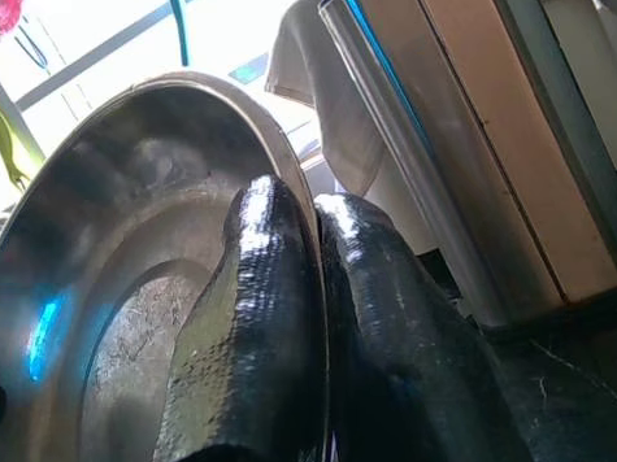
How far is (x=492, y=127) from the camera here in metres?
0.278

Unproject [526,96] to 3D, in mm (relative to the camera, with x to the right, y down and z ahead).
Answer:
(112, -69, 269)

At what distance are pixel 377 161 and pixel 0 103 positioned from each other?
0.489 metres

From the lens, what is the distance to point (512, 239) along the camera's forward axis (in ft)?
0.966

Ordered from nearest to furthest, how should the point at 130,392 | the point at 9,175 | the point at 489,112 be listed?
the point at 130,392 → the point at 489,112 → the point at 9,175

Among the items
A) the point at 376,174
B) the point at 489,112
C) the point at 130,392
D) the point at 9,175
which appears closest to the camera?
the point at 130,392

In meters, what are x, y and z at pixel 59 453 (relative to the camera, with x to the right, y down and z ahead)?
(-0.093, 0.083, 0.190)

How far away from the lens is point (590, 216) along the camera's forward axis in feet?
0.912

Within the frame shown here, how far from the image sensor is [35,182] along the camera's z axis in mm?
193

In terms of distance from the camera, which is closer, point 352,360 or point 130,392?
point 352,360

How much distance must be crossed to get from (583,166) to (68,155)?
24.6cm

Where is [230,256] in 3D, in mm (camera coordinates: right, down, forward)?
(-11, 3, 71)

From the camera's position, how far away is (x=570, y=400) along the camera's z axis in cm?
26.1

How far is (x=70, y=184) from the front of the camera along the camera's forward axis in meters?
0.194

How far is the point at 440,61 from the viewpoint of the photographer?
0.278m

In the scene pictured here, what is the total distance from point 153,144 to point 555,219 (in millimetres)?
215

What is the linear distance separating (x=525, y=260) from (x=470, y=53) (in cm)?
11.7

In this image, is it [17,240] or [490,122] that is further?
[490,122]

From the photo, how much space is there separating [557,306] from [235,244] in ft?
0.893

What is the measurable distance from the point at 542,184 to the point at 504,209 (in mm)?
23

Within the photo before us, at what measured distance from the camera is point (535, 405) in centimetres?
27.2

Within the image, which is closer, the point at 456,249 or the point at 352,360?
the point at 352,360

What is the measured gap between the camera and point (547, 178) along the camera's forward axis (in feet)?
0.908
